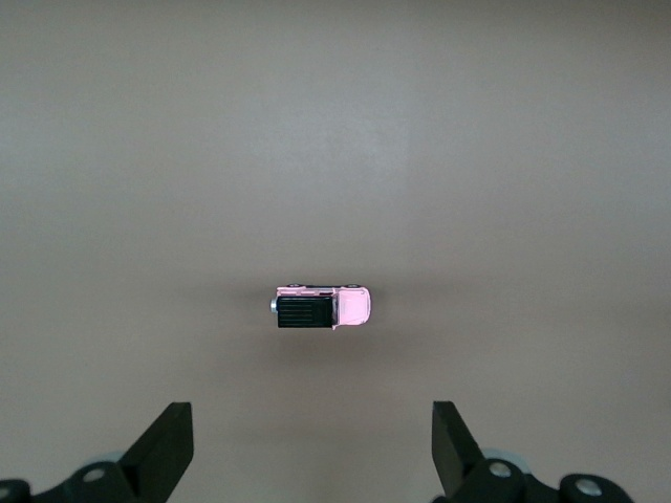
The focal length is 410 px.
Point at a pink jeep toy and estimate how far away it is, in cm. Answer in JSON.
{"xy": [301, 306], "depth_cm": 51.6}
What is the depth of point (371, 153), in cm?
53.9
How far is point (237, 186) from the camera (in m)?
0.547
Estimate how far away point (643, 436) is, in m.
0.590
